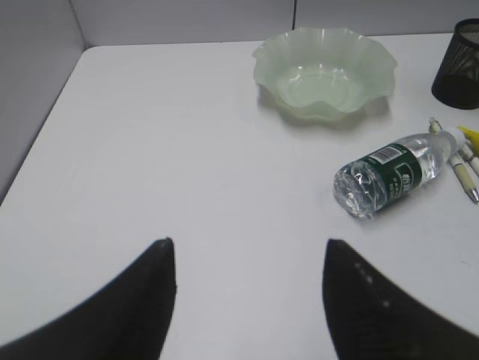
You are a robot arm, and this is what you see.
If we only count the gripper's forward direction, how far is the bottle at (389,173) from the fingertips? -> 26.7 centimetres
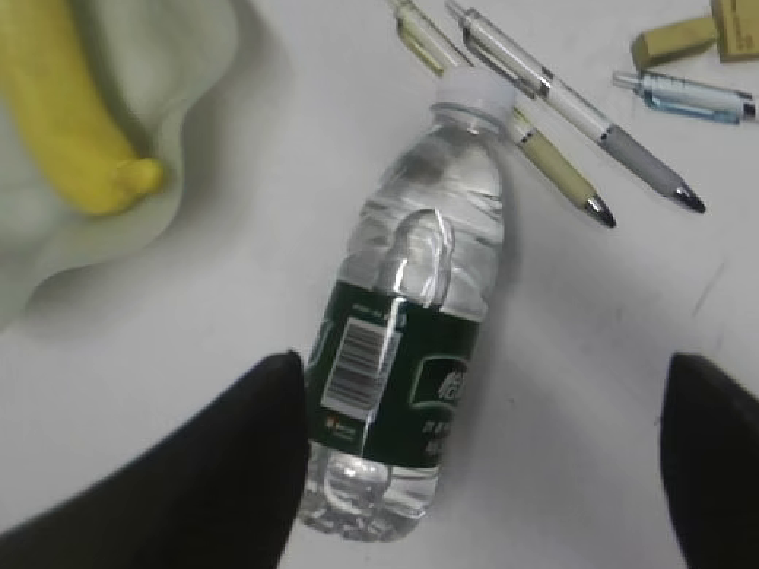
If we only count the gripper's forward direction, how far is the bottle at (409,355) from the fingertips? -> 11.5 centimetres
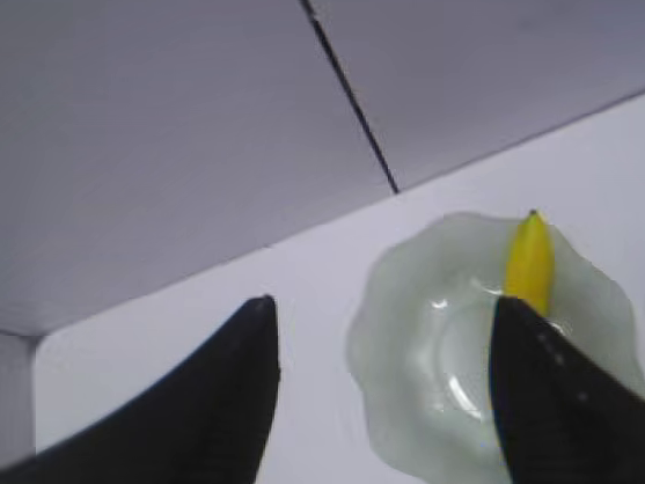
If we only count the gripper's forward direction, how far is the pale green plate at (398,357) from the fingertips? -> 28.8 centimetres
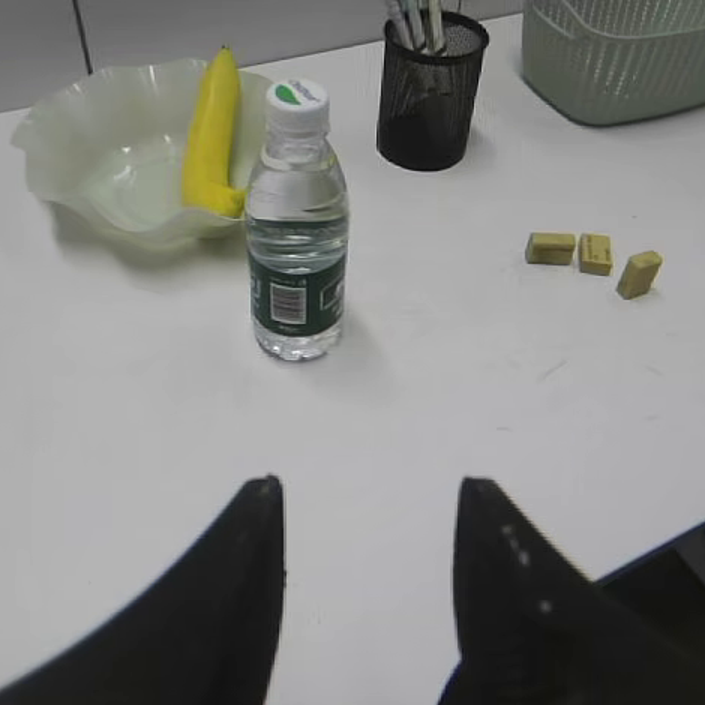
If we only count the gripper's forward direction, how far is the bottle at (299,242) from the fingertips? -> 28.8 centimetres
